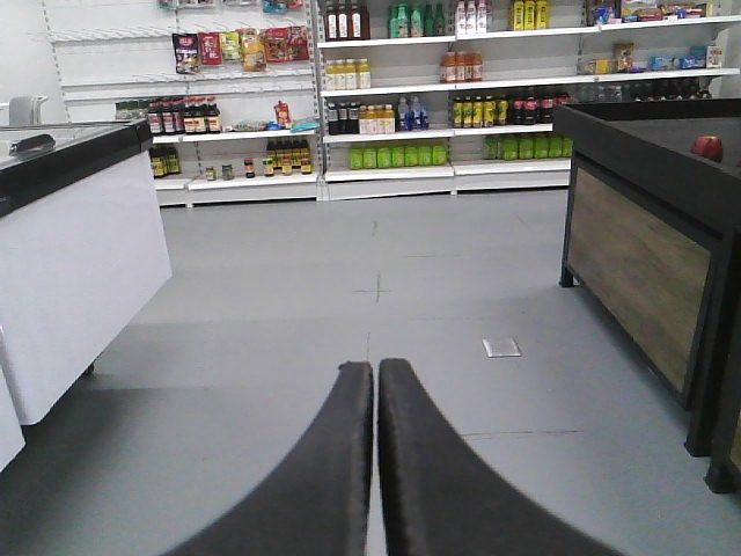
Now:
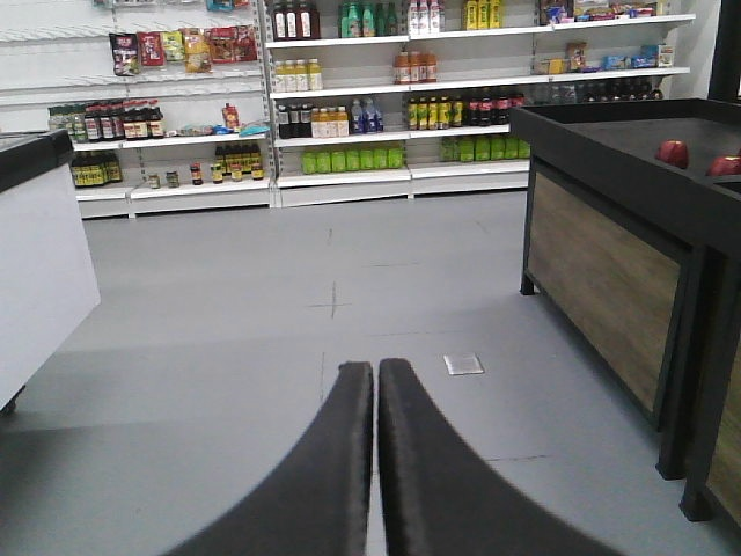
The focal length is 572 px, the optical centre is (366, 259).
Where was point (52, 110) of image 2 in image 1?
[119, 105]
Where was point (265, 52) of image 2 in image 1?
[317, 52]
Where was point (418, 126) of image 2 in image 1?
[462, 124]
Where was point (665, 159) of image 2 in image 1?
[699, 152]
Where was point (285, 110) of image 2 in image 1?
[334, 108]
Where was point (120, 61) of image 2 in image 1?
[182, 60]
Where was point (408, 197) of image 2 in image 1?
[451, 193]
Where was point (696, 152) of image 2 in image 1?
[730, 147]
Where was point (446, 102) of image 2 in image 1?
[491, 101]
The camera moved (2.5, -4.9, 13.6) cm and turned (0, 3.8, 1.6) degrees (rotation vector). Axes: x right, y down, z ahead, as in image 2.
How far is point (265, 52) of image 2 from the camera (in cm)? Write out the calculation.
Same point in image 1: (317, 52)
Lens distortion: small
With the camera's turn undone = (317, 52) rotated by (0, -3.8, -1.6) degrees = (273, 52)
Disparity in x = 273 - 265 = 8 px, too small to triangulate
Estimated depth ≈ 390.6 cm
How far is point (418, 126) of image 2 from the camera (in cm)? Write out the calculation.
Same point in image 1: (462, 124)
Lens distortion: small
With the camera's turn undone = (462, 124) rotated by (0, -3.8, -1.6) degrees = (420, 123)
Disparity in y = 123 - 126 = -3 px, too small to triangulate
Estimated depth ≈ 391.0 cm
